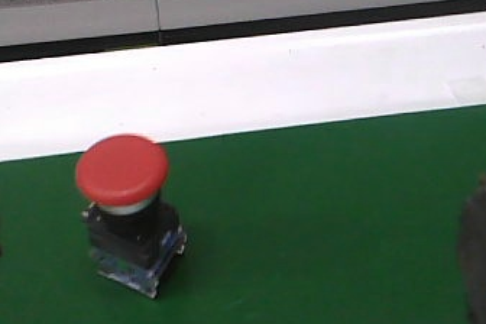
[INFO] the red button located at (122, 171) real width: 3.6 cm
